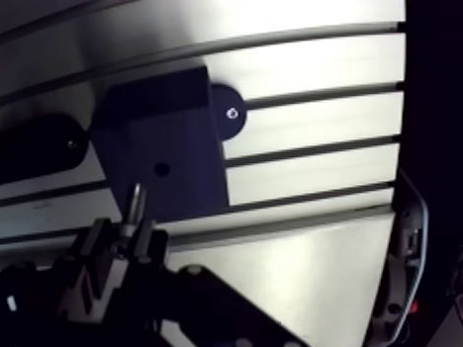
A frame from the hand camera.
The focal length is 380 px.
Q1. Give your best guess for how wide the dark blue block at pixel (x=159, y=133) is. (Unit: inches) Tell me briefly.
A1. Approximately 3 inches.

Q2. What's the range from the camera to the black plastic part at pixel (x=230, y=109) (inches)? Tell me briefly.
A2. Looks like 11 inches.

